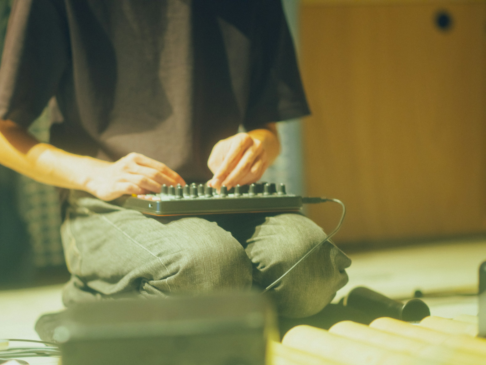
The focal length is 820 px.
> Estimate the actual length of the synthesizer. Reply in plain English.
around 0.3 metres
